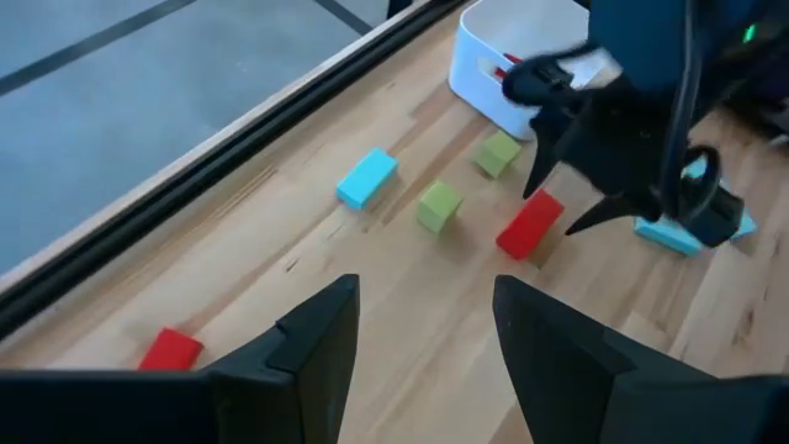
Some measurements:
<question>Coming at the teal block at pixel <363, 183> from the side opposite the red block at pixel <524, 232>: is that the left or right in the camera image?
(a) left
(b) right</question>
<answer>a</answer>
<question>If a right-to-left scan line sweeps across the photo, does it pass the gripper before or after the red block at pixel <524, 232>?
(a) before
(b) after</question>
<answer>b</answer>
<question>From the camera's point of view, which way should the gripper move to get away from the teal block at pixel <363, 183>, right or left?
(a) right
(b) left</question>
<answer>a</answer>
